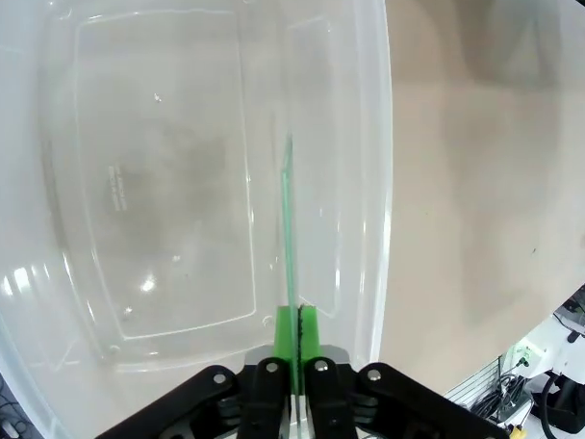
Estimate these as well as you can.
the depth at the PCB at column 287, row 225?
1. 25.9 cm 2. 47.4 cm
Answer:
1. 25.9 cm
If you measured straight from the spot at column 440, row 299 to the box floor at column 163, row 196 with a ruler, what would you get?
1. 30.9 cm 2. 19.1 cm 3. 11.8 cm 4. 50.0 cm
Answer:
1. 30.9 cm
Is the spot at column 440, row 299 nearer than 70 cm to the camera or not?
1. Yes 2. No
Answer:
1. Yes
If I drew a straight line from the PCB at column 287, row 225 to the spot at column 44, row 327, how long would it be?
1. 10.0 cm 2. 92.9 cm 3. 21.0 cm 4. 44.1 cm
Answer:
3. 21.0 cm
